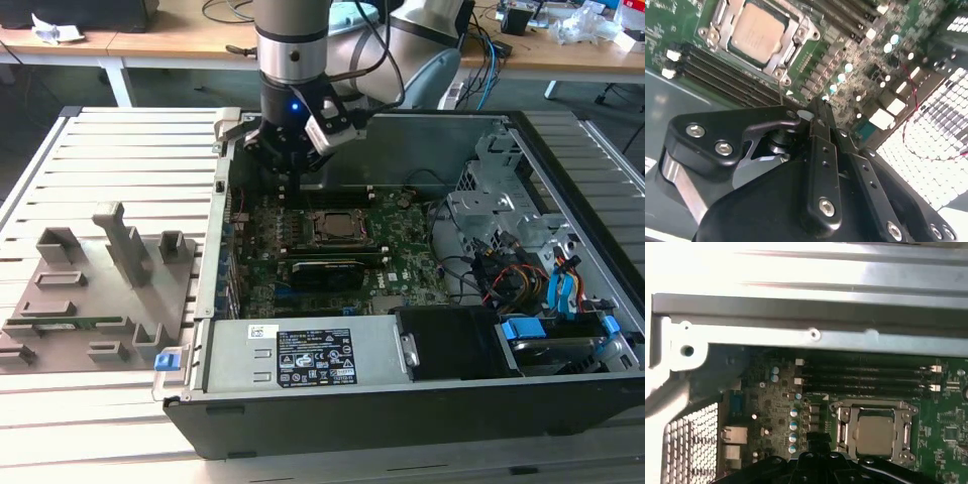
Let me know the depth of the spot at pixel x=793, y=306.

Close to 3.0 in.

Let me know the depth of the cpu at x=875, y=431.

Close to 8.8 in.

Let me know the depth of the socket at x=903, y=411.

Close to 8.9 in.

